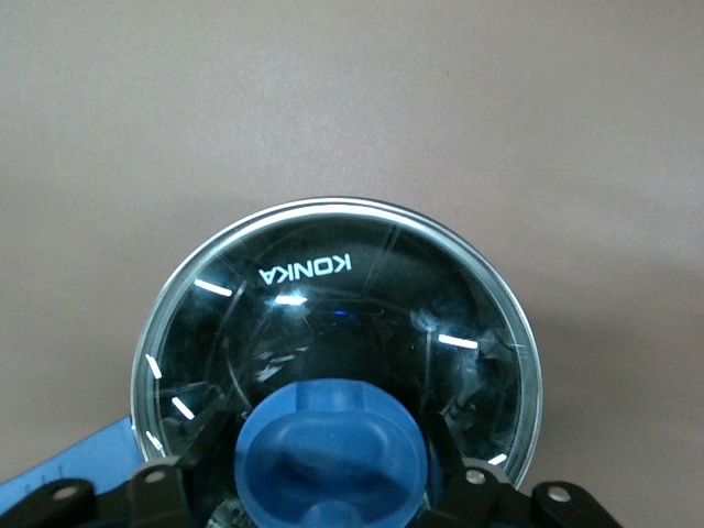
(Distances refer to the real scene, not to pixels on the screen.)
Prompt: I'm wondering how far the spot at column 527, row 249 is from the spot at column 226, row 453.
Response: About 200 millimetres.

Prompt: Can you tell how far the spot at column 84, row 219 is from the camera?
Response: About 259 millimetres.

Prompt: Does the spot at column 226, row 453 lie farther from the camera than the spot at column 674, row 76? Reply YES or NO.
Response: NO.

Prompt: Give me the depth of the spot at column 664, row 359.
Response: About 262 millimetres.

